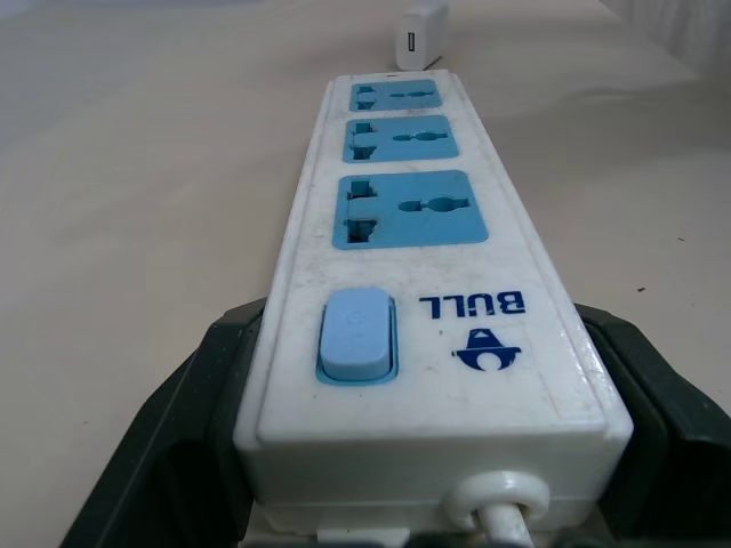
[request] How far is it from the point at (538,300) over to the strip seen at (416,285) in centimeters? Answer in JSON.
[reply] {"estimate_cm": 2.0}
